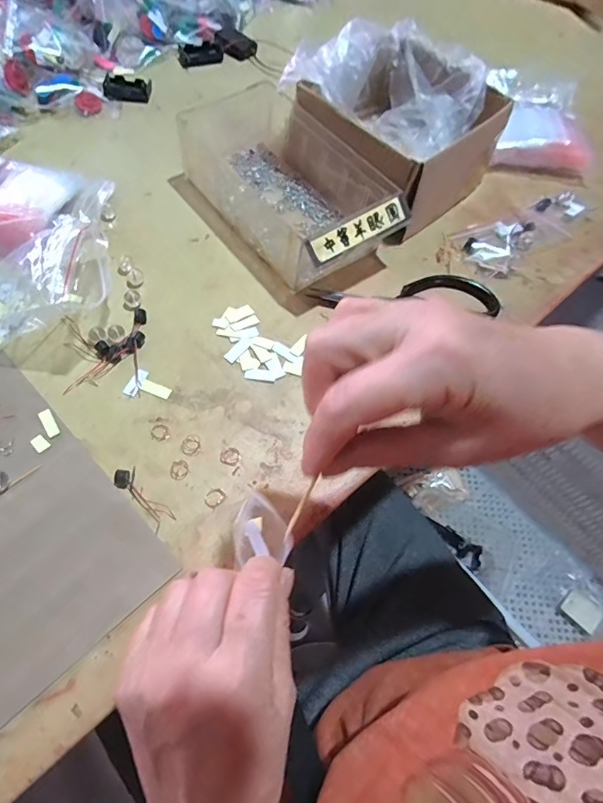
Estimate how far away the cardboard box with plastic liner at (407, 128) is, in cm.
49.1
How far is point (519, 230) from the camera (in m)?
0.489
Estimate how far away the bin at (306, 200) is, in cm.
47.5
